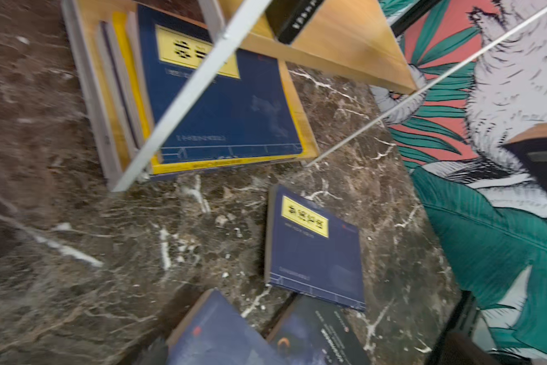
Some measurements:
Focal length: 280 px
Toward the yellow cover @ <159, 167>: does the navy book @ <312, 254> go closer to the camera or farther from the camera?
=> Closer.
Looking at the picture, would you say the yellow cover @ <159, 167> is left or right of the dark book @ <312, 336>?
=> Left.
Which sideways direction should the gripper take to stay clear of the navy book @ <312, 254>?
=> Left.
